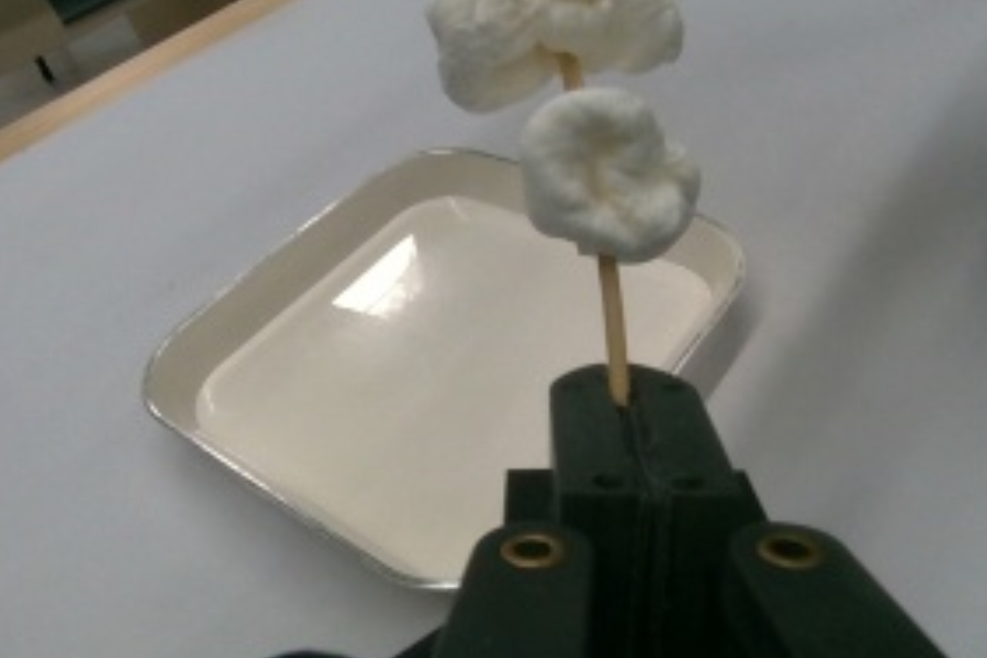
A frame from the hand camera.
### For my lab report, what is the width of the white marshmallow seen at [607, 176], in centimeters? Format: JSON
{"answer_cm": 2.3}

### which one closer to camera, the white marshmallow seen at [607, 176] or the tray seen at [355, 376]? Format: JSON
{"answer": "white marshmallow"}

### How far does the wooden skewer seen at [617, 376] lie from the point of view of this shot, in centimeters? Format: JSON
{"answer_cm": 11.2}

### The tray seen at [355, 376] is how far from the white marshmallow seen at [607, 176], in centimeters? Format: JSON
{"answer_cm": 16.5}

